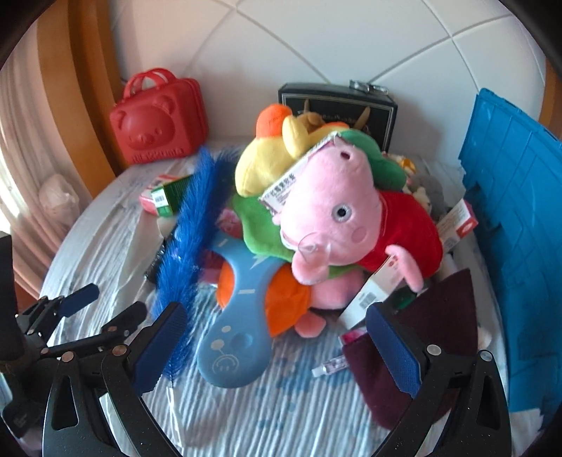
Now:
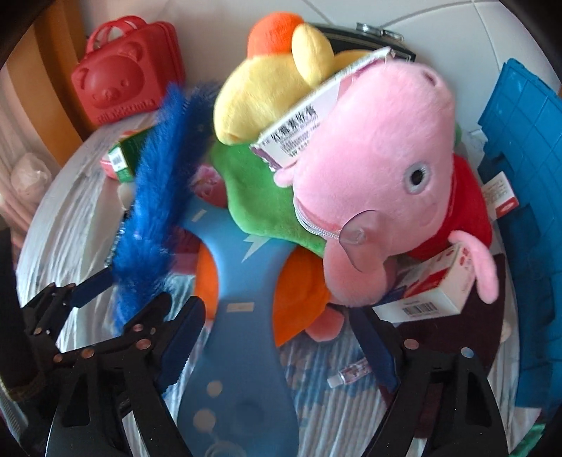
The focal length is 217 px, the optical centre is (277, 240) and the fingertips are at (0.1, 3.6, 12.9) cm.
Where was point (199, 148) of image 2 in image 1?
[223, 196]
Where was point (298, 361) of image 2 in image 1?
[289, 355]
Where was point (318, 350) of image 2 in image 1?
[305, 347]
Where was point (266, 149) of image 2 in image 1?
[267, 200]
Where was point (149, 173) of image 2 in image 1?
[189, 212]
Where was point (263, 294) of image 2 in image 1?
[262, 285]
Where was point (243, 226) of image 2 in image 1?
[252, 249]
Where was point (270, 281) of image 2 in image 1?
[266, 279]
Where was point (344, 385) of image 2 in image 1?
[325, 376]
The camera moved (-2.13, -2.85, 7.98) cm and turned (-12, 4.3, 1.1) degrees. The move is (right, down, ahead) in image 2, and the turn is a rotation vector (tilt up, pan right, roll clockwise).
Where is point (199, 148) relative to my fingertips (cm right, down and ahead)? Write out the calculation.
Match in image 1: (223, 196)
Lens distortion: too large to triangulate
Estimated depth ≈ 17.4 cm
Right of the camera ≈ -7.0 cm
Down from the camera ≈ -8.3 cm
From the fingertips = (right, down, depth) − fingertips = (-7.0, -8.3, 17.4) − (0.1, 3.6, 12.9) = (-7.1, -11.9, 4.5) cm
Would the fingertips close on that exact spot? no
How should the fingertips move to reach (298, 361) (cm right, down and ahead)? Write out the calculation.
Match in image 1: (289, 355)
Lens distortion: large, but it mostly cancels out here
With the camera's turn undone = (289, 355) rotated by (12, -4.3, -1.1) degrees = (274, 302)
Parallax in y = 302 − 361 = -59 px
Pixels from centre = 302 − 240 = 62 px
Depth = (focal length × move down − pixels from centre × move ahead) ÷ parallax = (217 × (-2.85) − 62 × 7.98) ÷ (-59) = (-618.45 − 494.76) ÷ (-59) = -1113.21 ÷ (-59) = 18.9 cm
Right of the camera ≈ 2.1 cm
Down from the camera ≈ 12.0 cm
From the fingertips = (right, down, depth) − fingertips = (2.1, 12.0, 18.9) − (0.1, 3.6, 12.9) = (2.0, 8.4, 6.0) cm
Would the fingertips close on that exact spot? no
